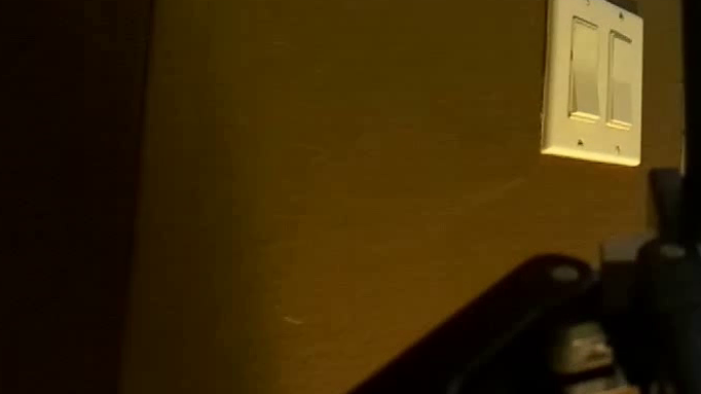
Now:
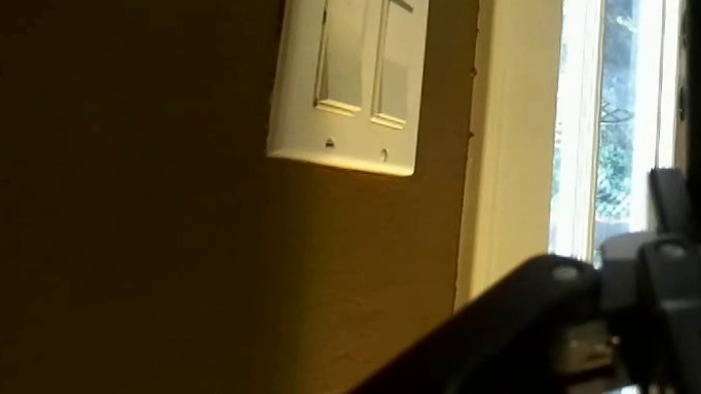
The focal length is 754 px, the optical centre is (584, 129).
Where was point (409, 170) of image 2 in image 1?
[636, 161]
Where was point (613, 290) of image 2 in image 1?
on the gripper
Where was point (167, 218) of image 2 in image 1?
[488, 193]
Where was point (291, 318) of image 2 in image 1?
hidden
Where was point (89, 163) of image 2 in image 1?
[449, 159]
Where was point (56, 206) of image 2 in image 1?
[435, 184]
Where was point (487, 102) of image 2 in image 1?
hidden
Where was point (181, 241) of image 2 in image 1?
[497, 208]
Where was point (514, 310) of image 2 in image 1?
on the gripper
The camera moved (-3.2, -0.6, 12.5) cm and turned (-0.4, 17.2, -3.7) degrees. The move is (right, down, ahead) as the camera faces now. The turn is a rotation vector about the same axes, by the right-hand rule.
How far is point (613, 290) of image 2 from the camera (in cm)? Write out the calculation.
Same point in image 1: it moves with the camera, so can't triangulate
Depth ≈ 12.5 cm
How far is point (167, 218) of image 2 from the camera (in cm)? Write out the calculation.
Same point in image 1: (488, 193)
Lens distortion: small
Without the rotation = (488, 193) rotated by (0.4, -17.2, 3.7) degrees = (237, 179)
Shift in x = 237 − 167 = 70 px
Pixels from centre = 237 − 584 = -347 px
Depth = (focal length × move right − pixels from centre × move ahead) ÷ shift = (754 × (-3.2) − (-347) × 12.5) ÷ 70 = (-2412.8 − (-4337.5)) ÷ 70 = 1924.7 ÷ 70 = 27.5 cm
